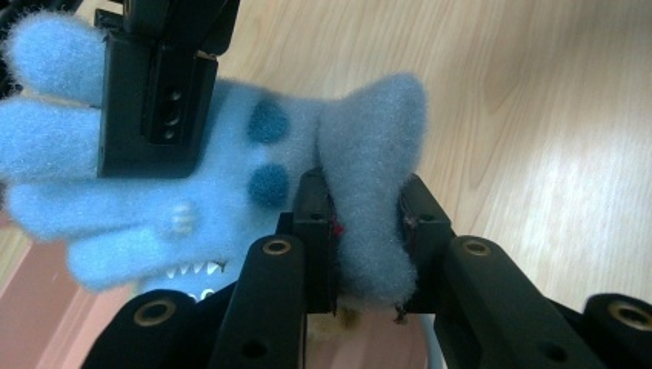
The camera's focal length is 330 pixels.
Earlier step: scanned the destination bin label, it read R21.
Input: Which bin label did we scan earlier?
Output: Bin label R21.
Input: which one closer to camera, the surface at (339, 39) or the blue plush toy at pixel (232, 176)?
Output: blue plush toy at pixel (232, 176)
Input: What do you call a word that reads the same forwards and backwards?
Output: It's called a palindrome.
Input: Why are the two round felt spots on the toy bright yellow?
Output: They aren't yellow; the two round spots are dark blue.
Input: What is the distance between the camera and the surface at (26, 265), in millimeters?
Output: 225
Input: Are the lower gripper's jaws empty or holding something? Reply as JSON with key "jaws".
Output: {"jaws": "holding something"}
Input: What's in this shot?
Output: A fuzzy blue plush toy is pinched between black gripper fingers above a light wood-grain surface, with something pink at the lower left.
